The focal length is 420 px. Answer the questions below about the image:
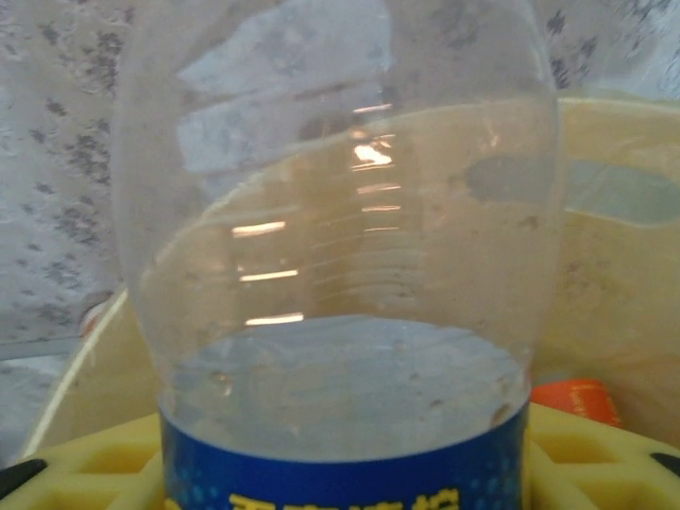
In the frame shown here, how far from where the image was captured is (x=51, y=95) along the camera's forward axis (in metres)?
0.289

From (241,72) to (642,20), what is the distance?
10.18 inches

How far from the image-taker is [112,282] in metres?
0.447

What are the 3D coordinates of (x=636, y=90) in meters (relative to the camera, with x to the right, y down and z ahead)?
(0.216, -0.120, 0.300)

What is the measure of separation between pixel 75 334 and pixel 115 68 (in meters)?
0.379

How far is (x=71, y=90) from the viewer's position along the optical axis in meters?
0.287

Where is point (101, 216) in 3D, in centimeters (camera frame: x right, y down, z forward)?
(-21.9, -3.6, 37.5)

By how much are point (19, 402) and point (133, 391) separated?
1.495ft

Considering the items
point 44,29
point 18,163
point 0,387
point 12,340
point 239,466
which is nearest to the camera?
point 239,466

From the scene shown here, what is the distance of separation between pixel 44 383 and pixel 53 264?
0.153 meters

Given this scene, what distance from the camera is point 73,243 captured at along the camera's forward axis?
40.1 cm

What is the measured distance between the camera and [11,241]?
0.396m

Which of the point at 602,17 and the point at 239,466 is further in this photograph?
the point at 602,17

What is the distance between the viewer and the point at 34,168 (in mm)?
335

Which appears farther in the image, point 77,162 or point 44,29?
point 77,162

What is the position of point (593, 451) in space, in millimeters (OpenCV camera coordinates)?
(42, 32, 68)

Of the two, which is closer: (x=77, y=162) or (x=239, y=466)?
(x=239, y=466)

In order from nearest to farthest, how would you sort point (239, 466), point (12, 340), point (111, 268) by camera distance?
point (239, 466), point (111, 268), point (12, 340)

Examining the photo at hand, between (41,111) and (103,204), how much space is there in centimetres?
9.0

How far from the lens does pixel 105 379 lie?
0.125 m

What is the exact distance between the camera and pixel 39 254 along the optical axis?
412 millimetres

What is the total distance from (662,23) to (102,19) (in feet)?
1.167

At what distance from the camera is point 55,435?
0.109 m
